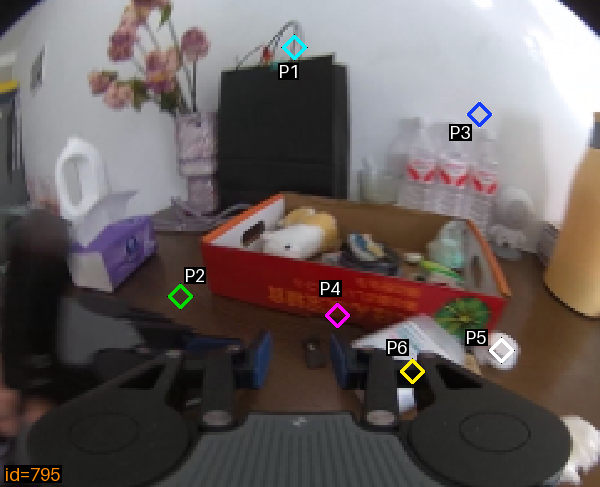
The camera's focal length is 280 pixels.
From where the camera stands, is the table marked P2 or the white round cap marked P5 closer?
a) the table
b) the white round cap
b
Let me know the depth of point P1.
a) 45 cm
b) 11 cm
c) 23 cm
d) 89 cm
a
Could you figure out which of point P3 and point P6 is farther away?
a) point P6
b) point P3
b
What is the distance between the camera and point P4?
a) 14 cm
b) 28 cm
b
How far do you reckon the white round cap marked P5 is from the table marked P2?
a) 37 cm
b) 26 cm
a
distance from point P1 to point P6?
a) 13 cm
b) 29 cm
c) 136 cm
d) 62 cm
d
